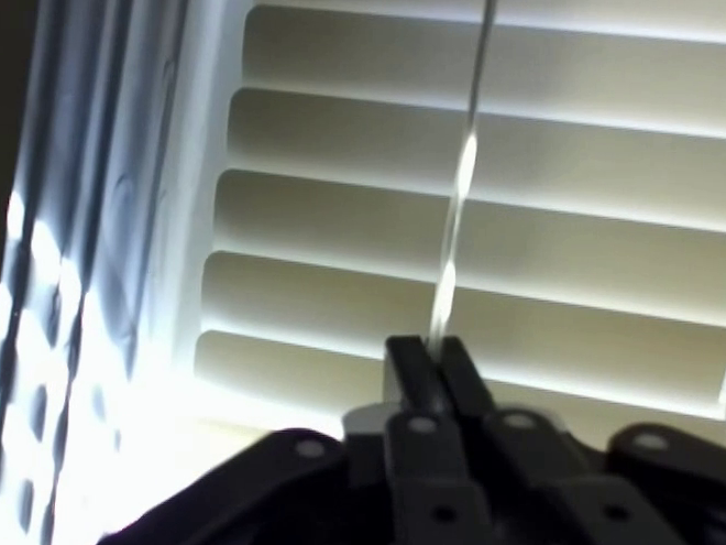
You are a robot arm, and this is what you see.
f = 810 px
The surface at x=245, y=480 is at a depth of 10.9 centimeters.
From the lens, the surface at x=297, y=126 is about 20.7 centimeters away.
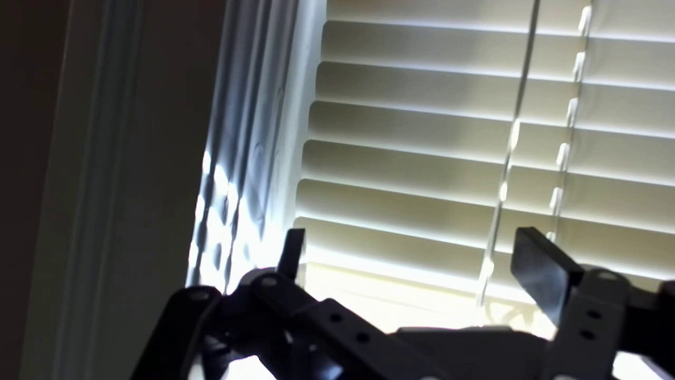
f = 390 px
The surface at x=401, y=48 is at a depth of 20.2 centimeters.
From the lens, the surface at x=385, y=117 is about 20.3 centimeters away.
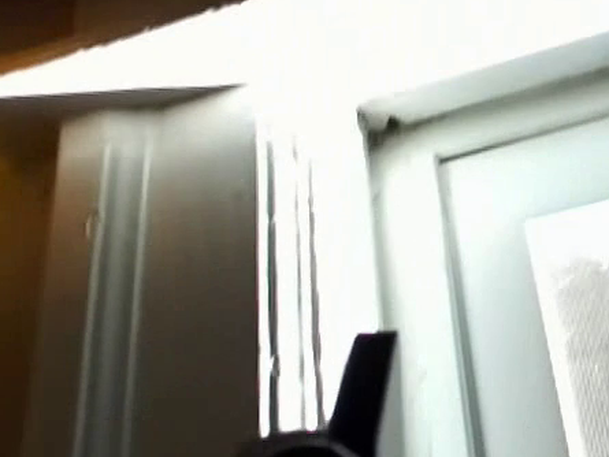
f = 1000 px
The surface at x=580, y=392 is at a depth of 33.7 centimeters.
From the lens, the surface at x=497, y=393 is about 34.9 centimeters away.
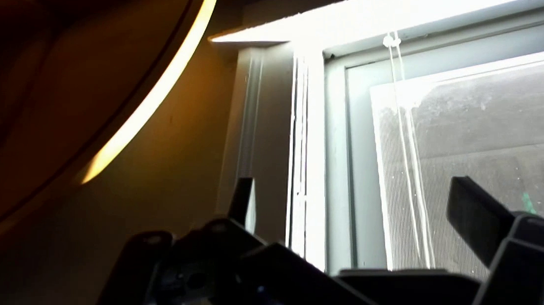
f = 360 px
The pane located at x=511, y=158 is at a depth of 35.7 centimeters.
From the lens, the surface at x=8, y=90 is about 56.5 centimeters away.
